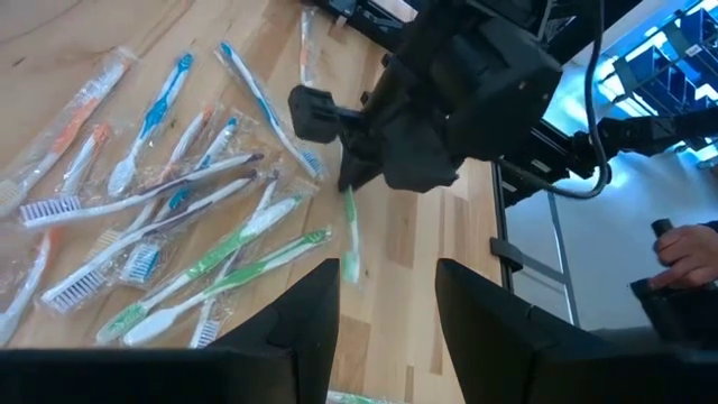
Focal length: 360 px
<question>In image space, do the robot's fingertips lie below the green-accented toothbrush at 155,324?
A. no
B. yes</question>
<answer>A</answer>
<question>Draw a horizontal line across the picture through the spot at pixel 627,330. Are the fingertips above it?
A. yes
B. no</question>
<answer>A</answer>
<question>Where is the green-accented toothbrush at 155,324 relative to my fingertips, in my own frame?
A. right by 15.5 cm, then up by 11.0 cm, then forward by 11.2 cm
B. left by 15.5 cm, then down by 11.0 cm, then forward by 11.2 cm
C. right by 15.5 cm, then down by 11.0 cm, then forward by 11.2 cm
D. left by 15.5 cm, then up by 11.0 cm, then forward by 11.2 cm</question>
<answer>B</answer>
